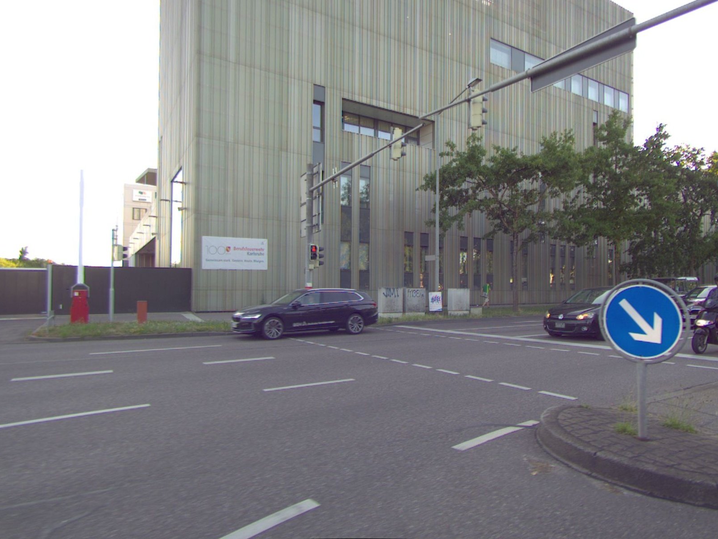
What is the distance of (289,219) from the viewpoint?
81.5ft

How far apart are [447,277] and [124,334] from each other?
21831mm

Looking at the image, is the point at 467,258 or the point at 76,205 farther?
the point at 467,258

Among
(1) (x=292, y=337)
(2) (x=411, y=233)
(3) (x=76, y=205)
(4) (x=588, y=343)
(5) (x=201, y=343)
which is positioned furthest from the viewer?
(2) (x=411, y=233)

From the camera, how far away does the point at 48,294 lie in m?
19.6

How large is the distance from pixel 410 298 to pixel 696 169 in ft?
89.1

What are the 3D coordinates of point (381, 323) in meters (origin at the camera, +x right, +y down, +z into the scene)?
(0.78, 1.78, 15.21)

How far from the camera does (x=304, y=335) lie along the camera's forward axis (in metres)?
13.2

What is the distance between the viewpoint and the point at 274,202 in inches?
961

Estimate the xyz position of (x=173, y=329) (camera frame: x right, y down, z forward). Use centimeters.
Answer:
(-598, 185, 1426)

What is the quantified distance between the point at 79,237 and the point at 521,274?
1176 inches

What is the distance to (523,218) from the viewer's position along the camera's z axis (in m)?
24.6

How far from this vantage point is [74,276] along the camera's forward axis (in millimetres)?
16096

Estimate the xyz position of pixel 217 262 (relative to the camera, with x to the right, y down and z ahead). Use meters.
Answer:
(-7.27, -0.33, 22.74)

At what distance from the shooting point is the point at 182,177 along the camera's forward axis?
81.2 feet

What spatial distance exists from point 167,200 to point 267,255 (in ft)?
34.9

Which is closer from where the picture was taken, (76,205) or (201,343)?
(201,343)

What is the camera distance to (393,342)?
11103 millimetres

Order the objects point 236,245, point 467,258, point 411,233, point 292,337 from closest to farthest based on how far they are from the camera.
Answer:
point 292,337 < point 236,245 < point 411,233 < point 467,258

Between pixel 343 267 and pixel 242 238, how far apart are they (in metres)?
6.30

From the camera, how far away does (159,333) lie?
13.9 meters

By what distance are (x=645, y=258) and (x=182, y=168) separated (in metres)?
33.3
